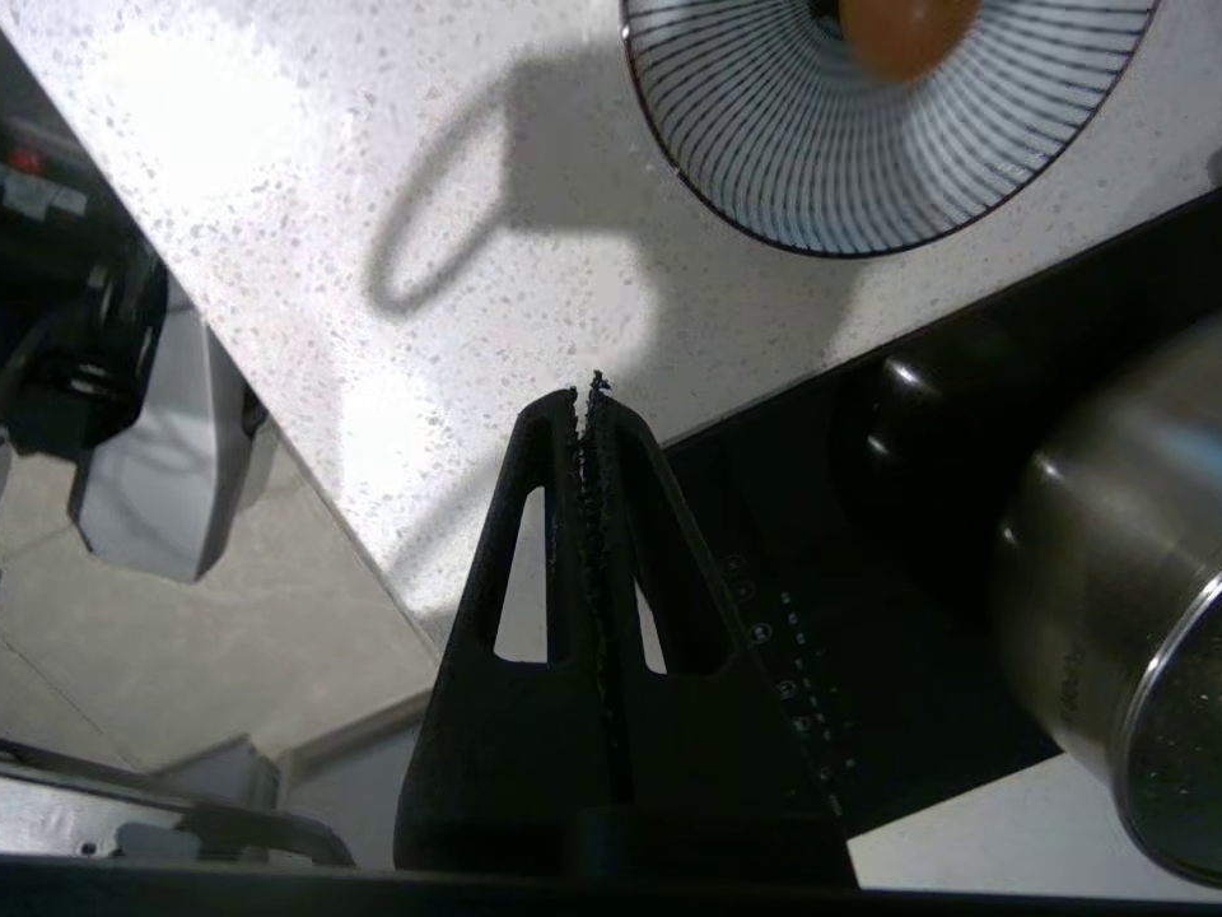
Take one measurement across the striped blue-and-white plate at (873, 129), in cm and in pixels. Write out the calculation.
Actual span ~ 14.8 cm
Edges: (652, 129), (1081, 129)
Span in the image = 1081 - 652 = 429 px
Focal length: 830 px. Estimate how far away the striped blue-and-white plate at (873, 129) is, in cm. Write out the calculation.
Depth = focal length * actual span / span in the image = 830 * 14.8 / 429 = 28.6 cm
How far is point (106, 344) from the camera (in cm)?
96.9
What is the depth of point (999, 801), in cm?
50.1
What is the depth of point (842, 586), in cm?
40.0
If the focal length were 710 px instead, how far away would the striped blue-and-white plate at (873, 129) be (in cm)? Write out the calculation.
Depth = focal length * actual span / span in the image = 710 * 14.8 / 429 = 24.5 cm
